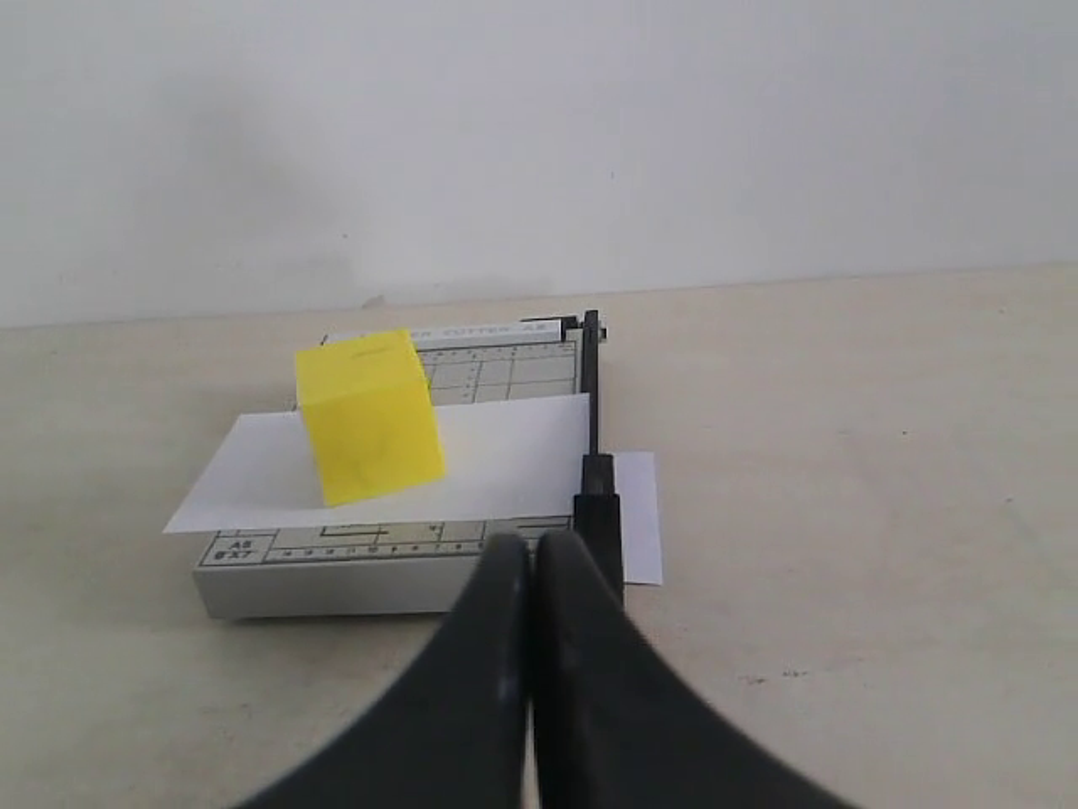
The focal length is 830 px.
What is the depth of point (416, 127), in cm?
63.0
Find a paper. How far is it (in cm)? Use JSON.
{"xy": [514, 454], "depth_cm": 44.1}
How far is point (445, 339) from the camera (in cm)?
55.4
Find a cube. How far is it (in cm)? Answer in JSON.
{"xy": [361, 388], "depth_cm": 39.5}
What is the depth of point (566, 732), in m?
0.07
